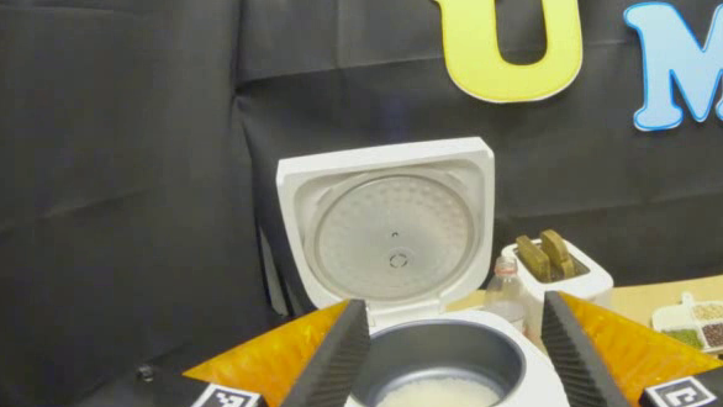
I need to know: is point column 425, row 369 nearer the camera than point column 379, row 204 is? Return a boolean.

false

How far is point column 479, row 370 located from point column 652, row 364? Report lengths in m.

0.504 m

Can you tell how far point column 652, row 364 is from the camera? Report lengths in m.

0.081 m

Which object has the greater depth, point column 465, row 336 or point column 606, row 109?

point column 606, row 109

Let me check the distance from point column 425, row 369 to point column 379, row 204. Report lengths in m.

0.304 m

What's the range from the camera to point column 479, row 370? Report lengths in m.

0.521 m

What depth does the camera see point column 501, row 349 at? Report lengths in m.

0.475 m

